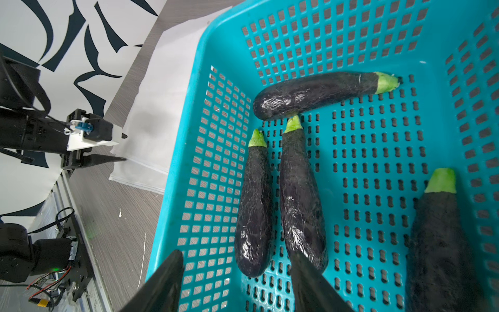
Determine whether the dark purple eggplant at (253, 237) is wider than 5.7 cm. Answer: no
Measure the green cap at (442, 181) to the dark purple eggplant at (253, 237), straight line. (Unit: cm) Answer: ~16.4 cm
